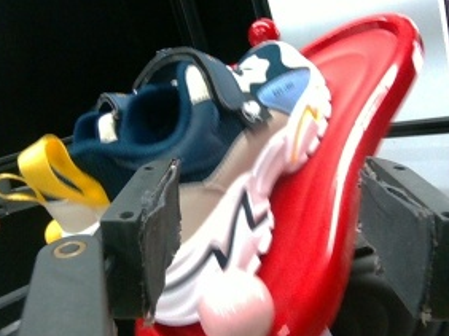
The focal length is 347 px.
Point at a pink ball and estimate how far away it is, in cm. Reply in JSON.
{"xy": [236, 309], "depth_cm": 13.3}
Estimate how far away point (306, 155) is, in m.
0.223
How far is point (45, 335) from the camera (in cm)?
5.3
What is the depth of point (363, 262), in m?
0.366
